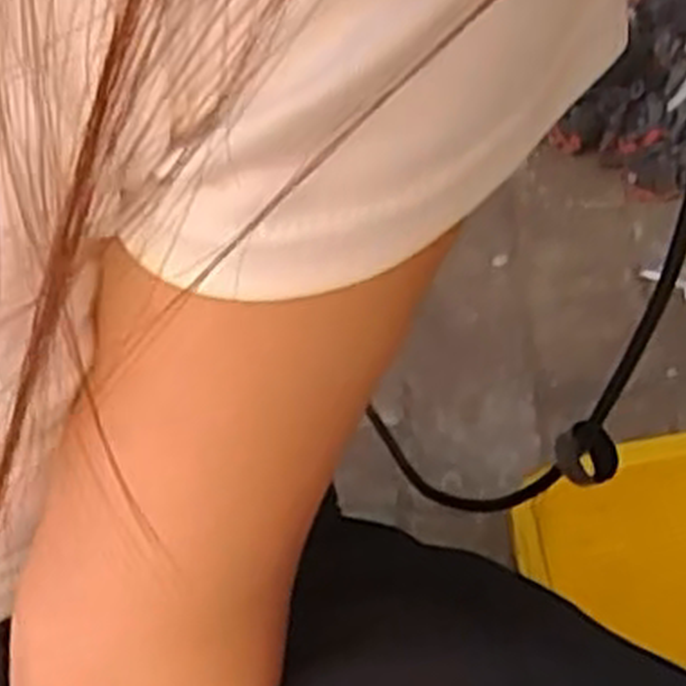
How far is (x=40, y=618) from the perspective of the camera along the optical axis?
1.107 feet

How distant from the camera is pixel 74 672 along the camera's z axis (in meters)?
0.328

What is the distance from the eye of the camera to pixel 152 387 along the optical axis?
0.279 m

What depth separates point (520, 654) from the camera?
0.320 metres

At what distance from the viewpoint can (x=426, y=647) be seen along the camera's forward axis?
13.00 inches

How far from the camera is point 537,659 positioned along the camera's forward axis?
31.7 centimetres
